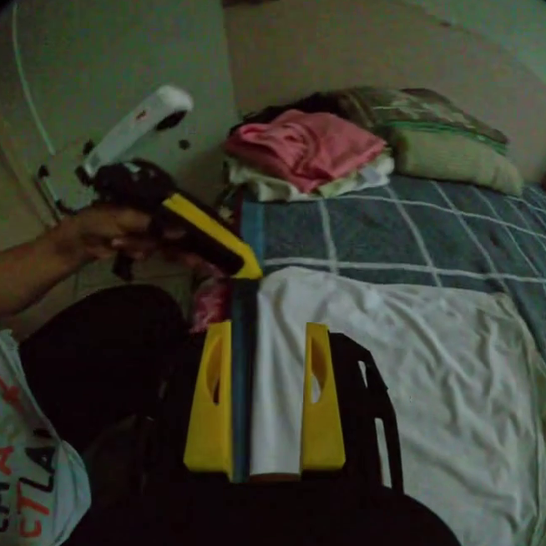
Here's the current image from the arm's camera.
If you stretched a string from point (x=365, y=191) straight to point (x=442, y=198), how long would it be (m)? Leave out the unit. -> 0.199
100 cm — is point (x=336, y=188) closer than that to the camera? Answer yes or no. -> yes
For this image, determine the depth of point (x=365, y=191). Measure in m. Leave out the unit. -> 0.432
